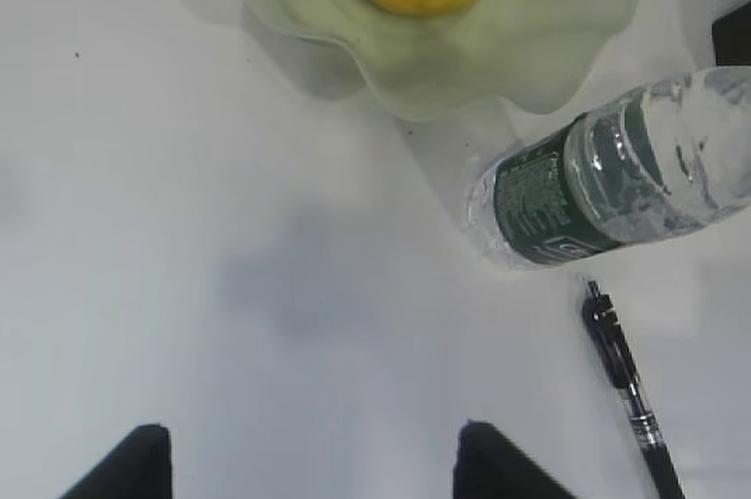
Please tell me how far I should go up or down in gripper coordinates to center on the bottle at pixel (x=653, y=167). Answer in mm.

25 up

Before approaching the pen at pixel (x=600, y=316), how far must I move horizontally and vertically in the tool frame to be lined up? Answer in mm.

153 right, 69 down

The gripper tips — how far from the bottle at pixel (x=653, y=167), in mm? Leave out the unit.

197

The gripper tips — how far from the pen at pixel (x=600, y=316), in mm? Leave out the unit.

290

